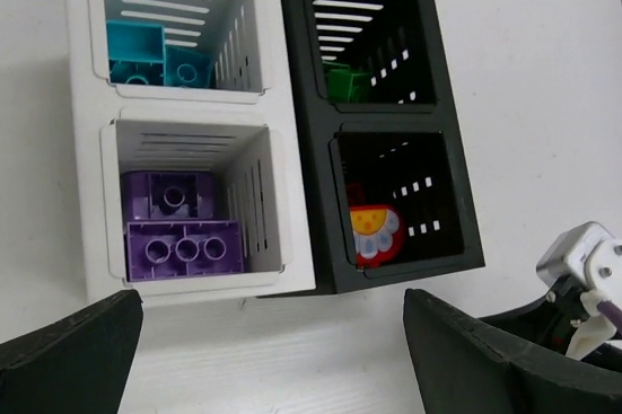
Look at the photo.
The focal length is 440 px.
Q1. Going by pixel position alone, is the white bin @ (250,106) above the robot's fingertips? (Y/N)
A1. Y.

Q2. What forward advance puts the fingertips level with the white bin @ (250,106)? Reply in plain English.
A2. In the gripper's forward direction, the gap from the tips to the white bin @ (250,106) measures 11.4 cm.

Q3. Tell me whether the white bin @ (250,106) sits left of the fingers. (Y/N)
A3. Y.

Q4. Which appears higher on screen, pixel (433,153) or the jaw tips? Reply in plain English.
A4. In the image, pixel (433,153) appears higher than the jaw tips.

